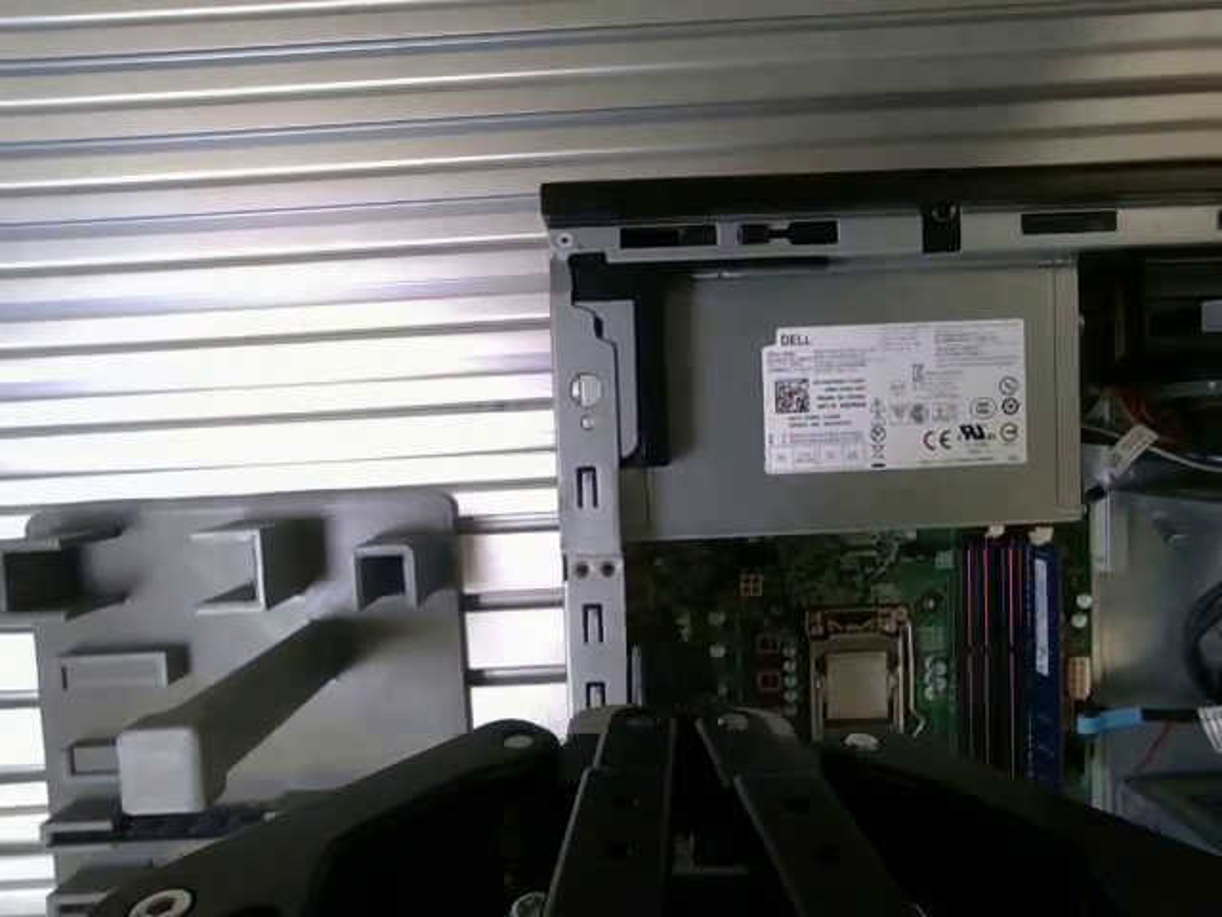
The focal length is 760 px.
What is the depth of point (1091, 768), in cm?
37.5
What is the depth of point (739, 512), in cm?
22.4
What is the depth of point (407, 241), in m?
0.371
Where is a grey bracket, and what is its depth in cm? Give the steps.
Position in the image: (287, 545)
Edge pixels: (257, 521), (265, 610)
Size in the image = √((265 - 257)² + (610 - 521)²) = 89 px
Actual size ≈ 4.1 cm
Distance from the camera = focal length · actual size / size in the image = 760 · 4.1 / 89 = 35.0 cm
